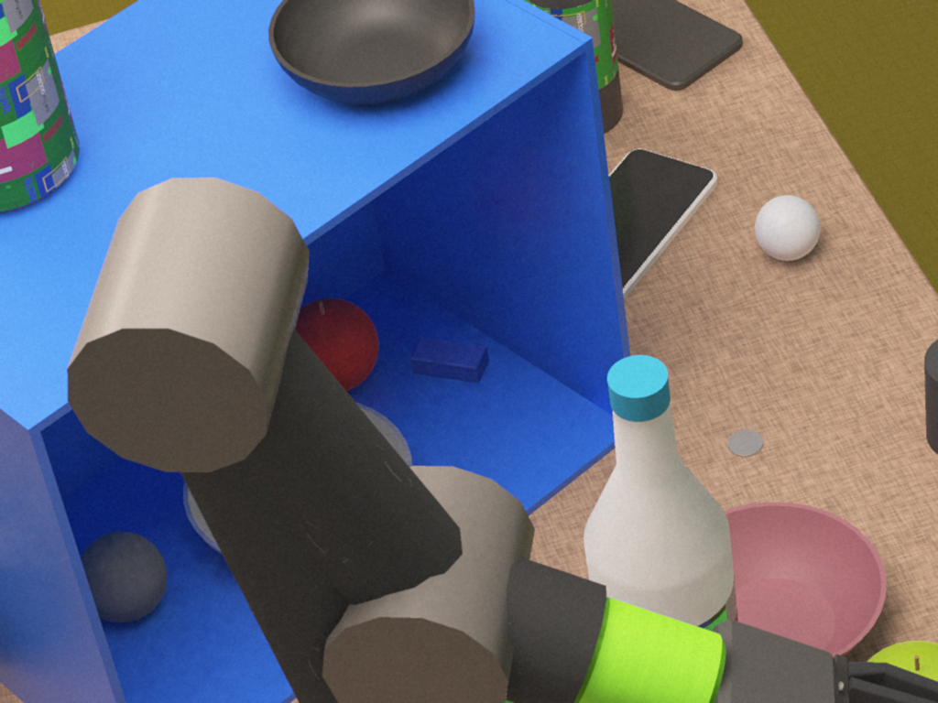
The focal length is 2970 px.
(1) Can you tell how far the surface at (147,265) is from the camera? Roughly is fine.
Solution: 4 ft.
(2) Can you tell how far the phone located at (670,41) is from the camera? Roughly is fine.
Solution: 7 ft.
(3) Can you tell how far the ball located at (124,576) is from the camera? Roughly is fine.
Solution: 6 ft.
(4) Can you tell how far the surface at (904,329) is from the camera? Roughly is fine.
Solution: 6 ft.
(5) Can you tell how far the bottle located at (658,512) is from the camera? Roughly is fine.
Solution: 5 ft.
